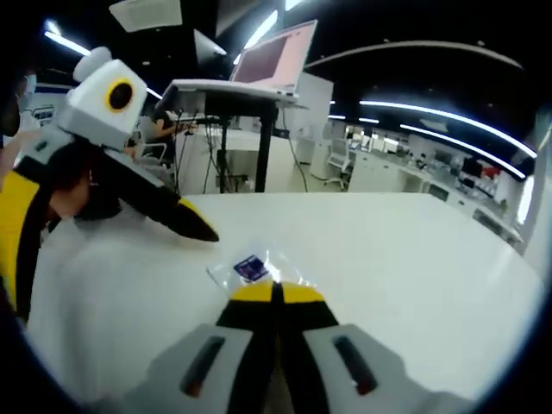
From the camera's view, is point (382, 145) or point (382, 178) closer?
point (382, 178)

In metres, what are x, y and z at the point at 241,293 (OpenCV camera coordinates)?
(-0.020, 0.051, 0.094)

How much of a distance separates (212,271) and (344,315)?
10.5 centimetres

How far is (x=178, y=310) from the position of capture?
3.55 inches

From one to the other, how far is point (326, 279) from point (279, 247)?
56mm

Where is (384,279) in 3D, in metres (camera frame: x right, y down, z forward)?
(0.104, 0.071, 0.140)

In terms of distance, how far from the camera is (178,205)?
135mm

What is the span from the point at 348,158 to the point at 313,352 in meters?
3.161

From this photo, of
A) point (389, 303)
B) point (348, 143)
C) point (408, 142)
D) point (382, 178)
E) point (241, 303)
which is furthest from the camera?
point (408, 142)

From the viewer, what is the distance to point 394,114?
372.6 cm

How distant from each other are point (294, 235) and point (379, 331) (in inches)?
5.24

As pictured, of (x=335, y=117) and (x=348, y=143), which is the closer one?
(x=348, y=143)

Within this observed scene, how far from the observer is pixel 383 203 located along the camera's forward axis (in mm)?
358

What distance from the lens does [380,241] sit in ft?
0.672

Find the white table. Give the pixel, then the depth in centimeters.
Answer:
(405, 259), 16.9 centimeters

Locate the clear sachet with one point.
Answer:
(253,268)

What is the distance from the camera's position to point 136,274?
10.4cm

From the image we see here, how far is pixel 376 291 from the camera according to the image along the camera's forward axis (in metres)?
0.126

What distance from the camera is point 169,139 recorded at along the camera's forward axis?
1.620 m
